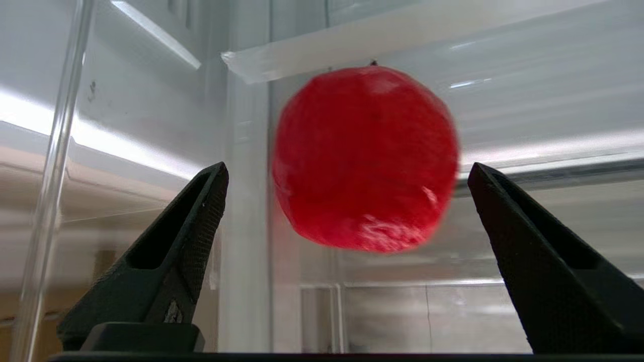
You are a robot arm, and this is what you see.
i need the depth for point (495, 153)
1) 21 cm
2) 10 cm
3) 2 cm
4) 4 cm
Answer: 1
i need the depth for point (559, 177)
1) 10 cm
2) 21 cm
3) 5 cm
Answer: 2
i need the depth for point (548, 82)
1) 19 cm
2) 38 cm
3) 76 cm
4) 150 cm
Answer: 1
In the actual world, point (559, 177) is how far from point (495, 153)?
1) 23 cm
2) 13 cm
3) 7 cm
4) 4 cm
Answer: 4
